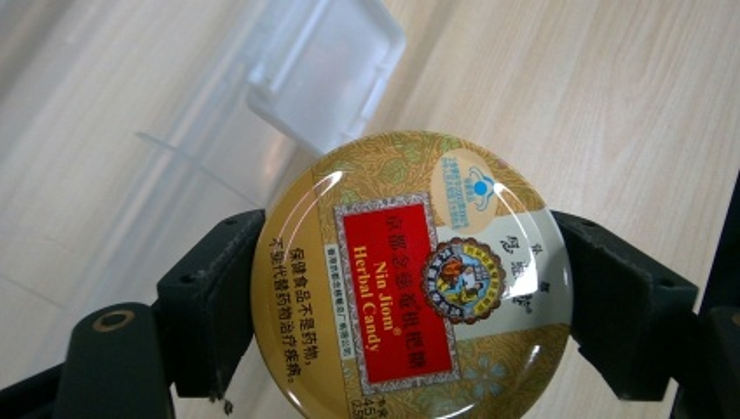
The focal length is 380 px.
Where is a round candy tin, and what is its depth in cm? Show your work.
Pixel: (412, 301)
Edge pixels: (253, 274), (568, 274)
Size in pixels = 568 - 253 = 315 px
Real size ≈ 6.4 cm
Depth = focal length · real size / size in pixels = 380 · 6.4 / 315 = 7.7 cm
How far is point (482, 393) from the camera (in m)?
0.074
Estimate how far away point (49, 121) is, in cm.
22.2
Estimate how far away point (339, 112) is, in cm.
15.9
